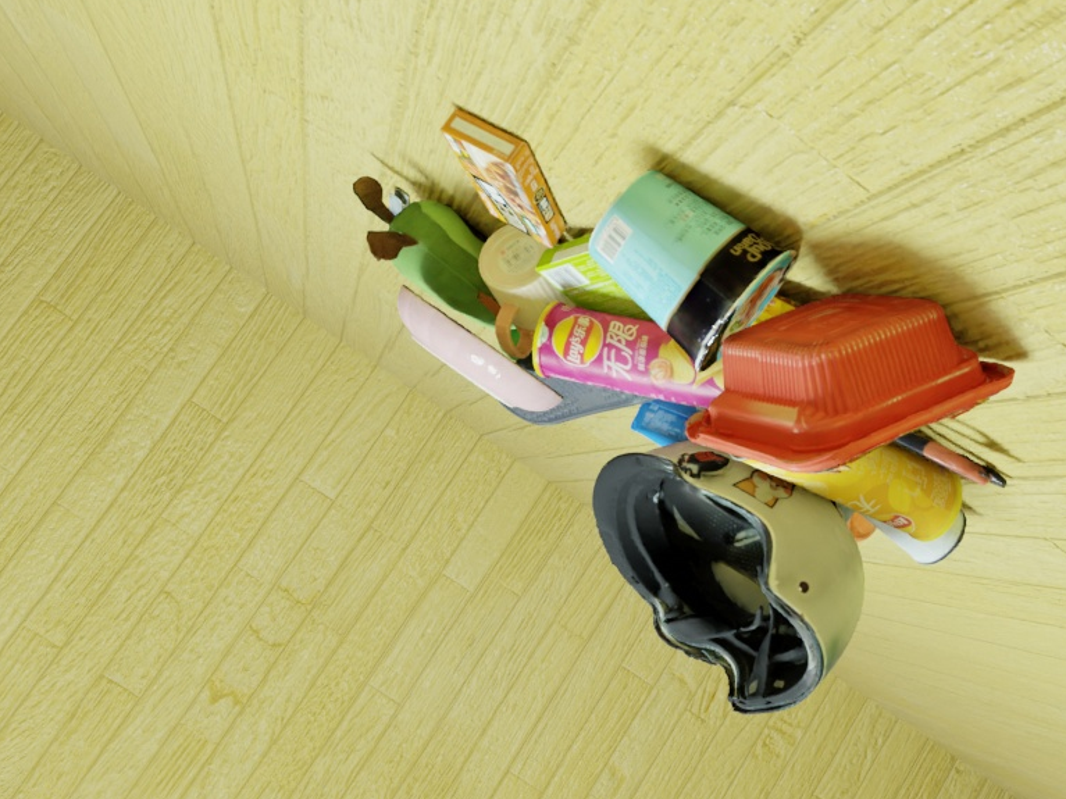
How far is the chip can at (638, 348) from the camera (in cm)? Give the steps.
Opposite edges: (534, 335), (722, 375)
True size across the view ≈ 17.3 cm
Size in pixels = sqrt((722 - 534)^2 + (375 - 335)^2) = 192 px
Focal length ≈ 1280 px
Depth = focal length * true size / size in pixels = 1280 * 17.3 / 192 = 115.3 cm
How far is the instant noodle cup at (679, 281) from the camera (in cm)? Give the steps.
Opposite edges: (624, 191), (754, 322)
True size across the view ≈ 13.2 cm
Size in pixels = sqrt((754 - 624)^2 + (322 - 191)^2) = 185 px
Depth = focal length * true size / size in pixels = 1280 * 13.2 / 185 = 91.3 cm
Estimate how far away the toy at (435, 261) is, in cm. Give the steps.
Opposite edges: (355, 181), (492, 327)
True size across the view ≈ 21.3 cm
Size in pixels = sqrt((492 - 355)^2 + (327 - 181)^2) = 200 px
Depth = focal length * true size / size in pixels = 1280 * 21.3 / 200 = 136.3 cm
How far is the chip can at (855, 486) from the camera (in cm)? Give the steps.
Opposite edges: (754, 462), (926, 540)
True size across the view ≈ 16.3 cm
Size in pixels = sqrt((926 - 754)^2 + (540 - 462)^2) = 189 px
Depth = focal length * true size / size in pixels = 1280 * 16.3 / 189 = 110.4 cm
